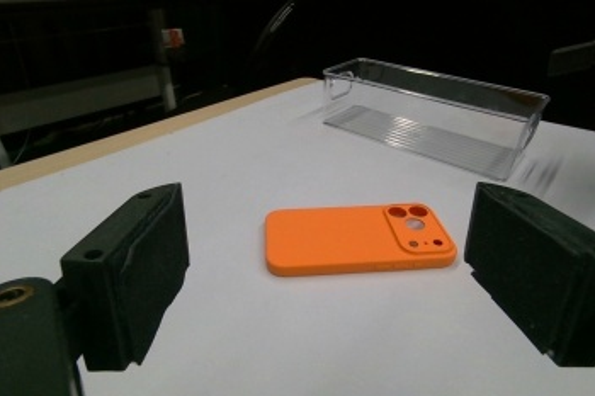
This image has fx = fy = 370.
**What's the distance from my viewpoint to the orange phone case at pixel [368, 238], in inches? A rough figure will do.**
12 inches

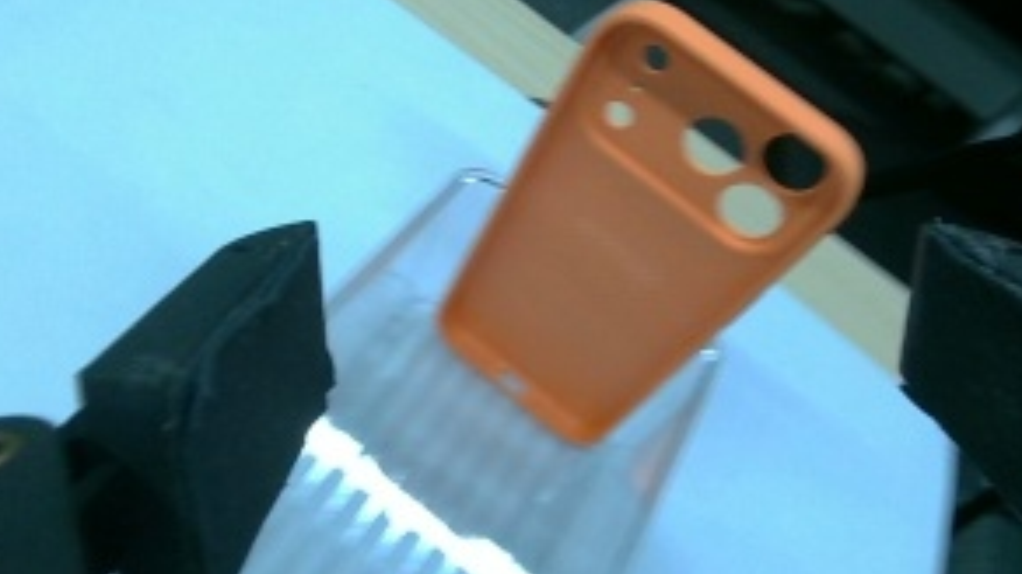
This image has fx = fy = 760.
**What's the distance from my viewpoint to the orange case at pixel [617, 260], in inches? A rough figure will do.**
9 inches

